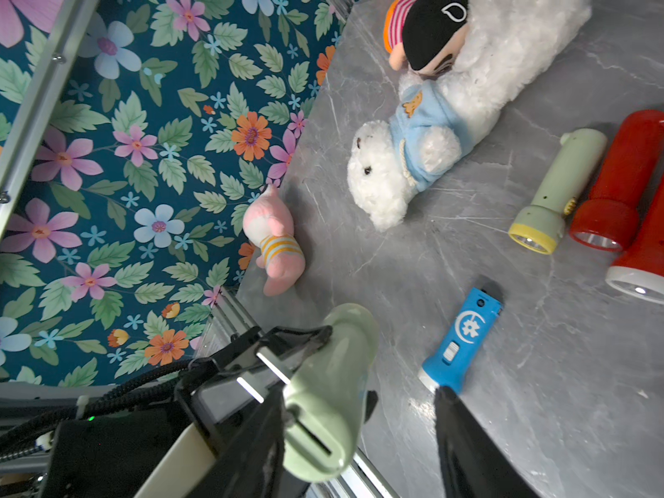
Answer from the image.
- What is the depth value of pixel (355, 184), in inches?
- approx. 15.1 in
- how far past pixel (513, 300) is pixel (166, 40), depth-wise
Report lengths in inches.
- approx. 8.2 in
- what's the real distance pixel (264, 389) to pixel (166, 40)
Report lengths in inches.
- approx. 23.5 in
